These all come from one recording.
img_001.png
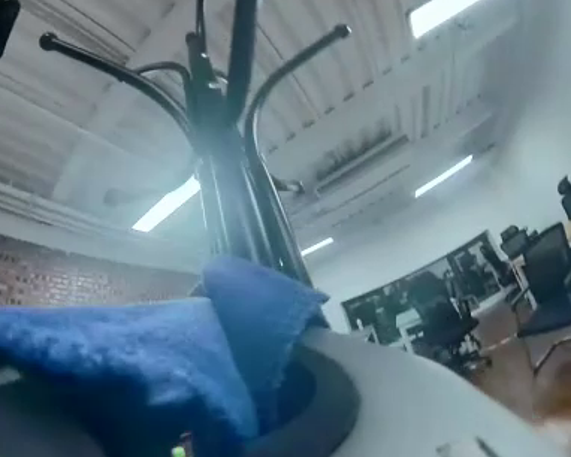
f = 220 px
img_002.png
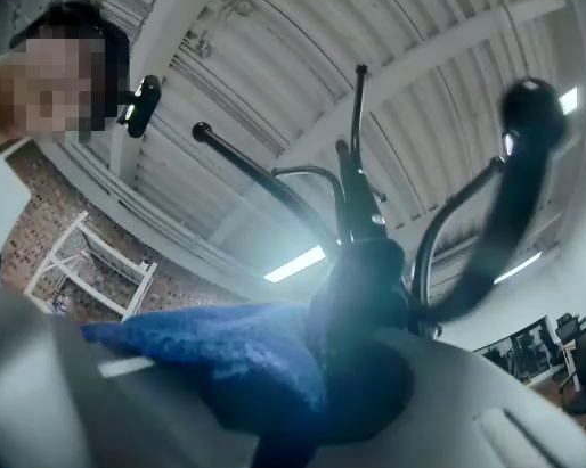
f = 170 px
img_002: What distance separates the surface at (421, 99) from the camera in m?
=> 1.01 m
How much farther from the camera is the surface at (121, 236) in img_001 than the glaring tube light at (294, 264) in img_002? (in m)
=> 0.39 m
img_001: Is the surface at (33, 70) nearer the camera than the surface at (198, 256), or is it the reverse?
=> the surface at (33, 70)
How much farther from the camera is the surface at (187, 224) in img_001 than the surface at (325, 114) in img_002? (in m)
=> 1.89 m
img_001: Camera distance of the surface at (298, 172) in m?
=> 3.05 m
